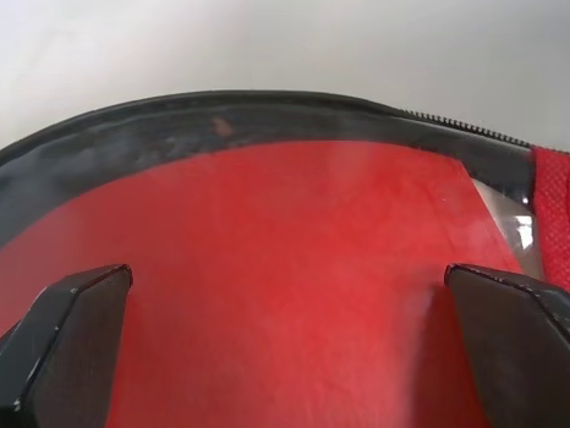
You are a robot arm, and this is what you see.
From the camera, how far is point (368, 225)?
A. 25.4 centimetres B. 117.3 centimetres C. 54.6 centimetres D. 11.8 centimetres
D
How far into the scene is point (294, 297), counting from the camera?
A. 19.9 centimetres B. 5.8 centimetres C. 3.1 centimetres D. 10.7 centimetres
D
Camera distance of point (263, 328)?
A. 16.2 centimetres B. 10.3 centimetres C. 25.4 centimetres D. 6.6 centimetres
B
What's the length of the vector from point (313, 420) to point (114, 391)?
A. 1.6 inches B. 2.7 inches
A
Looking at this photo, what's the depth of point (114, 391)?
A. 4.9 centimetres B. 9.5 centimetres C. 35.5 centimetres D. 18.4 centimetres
B
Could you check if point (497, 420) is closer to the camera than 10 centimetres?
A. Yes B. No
A
